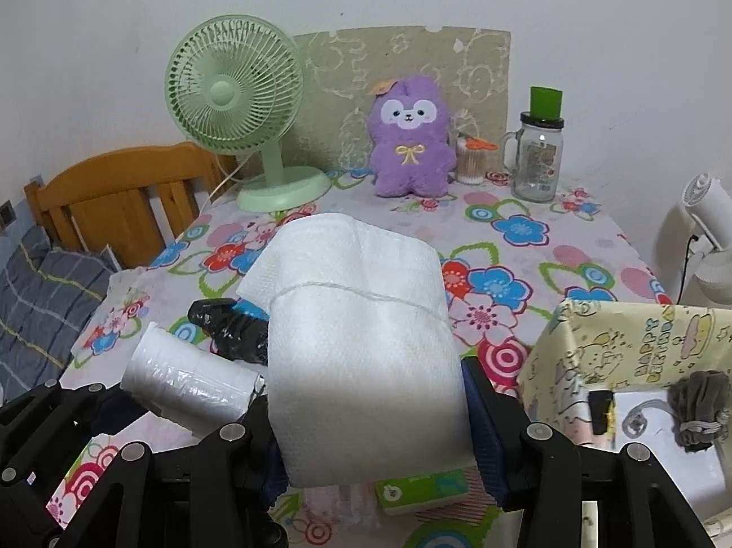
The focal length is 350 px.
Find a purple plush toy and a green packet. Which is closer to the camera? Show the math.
Purple plush toy: at (408, 124), depth ~ 51.1 cm
Green packet: at (414, 492), depth ~ 17.6 cm
Depths: 17.6 < 51.1
Closer to the camera: green packet
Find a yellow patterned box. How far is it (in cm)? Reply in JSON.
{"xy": [596, 344], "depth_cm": 19.8}
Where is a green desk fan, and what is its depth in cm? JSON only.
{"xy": [236, 72], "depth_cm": 36.6}
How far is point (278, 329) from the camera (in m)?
0.093
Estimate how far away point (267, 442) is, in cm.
7.5
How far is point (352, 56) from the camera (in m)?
0.540
